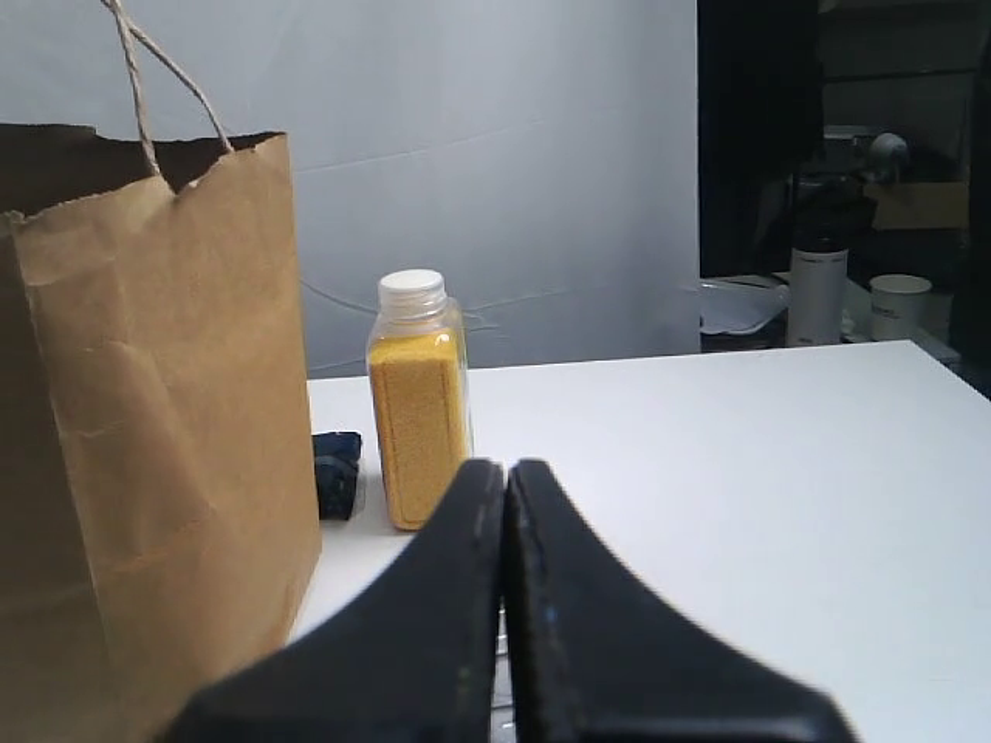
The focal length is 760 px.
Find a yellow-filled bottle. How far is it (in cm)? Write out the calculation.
Pixel: (418, 362)
Edge pixels: (374, 402), (464, 396)
Span in the image = √((464 − 374)² + (402 − 396)²) = 90 px
True span ≈ 5.5 cm
Distance from the camera = focal length × true span / span in the image = 760 × 5.5 / 90 = 46.4 cm
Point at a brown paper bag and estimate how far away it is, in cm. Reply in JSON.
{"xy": [160, 533], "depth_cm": 28.5}
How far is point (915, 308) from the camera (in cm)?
105.4
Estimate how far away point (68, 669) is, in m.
0.282
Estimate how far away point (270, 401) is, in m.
0.367
